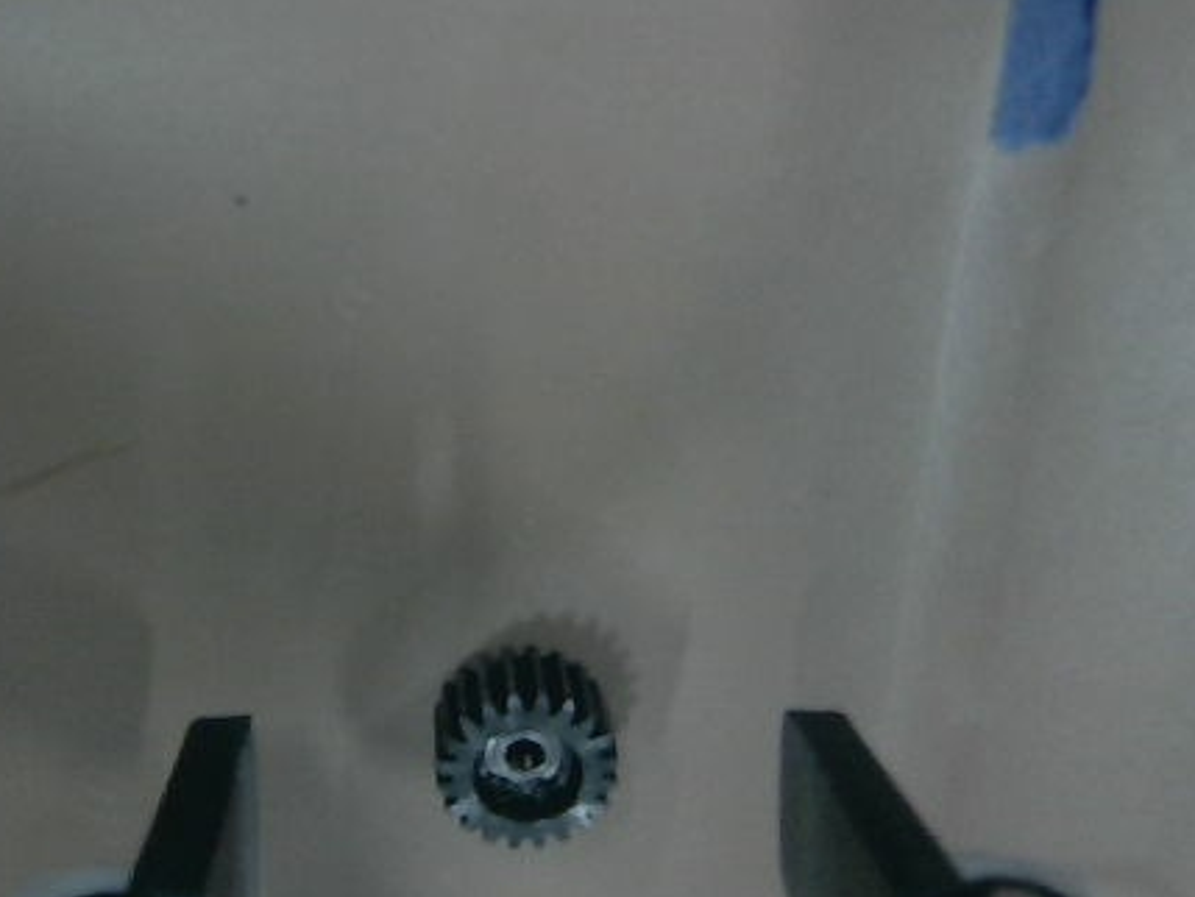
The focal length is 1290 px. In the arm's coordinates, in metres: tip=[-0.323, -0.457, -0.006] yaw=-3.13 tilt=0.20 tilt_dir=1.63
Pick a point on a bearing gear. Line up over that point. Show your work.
Bearing gear: at (525, 756)
Spot straight below the gripper: (514, 773)
Gap right in the image ≈ 0.001 m
Gap up in the image ≈ 0.002 m
Image right, in the arm's axes = (cos(yaw), sin(yaw)) = (cos(-3.13), sin(-3.13)) = (-1.000, -0.012)
Image up, in the arm's axes = (-sin(yaw), cos(yaw)) = (0.012, -1.000)
Move = gap right × image right + gap up × image up = 0.001 × (-1.000, -0.012) + 0.002 × (0.012, -1.000) = (-0.001, -0.002) m
Target = tip + move = (-0.323, -0.457) + (-0.001, -0.002) = (-0.324, -0.459) m
Length of the move = √((-0.001)² + (-0.002)²) = 0.002 m
Lined up already (within 0.02 m)? 0.002 < 0.02, so yes
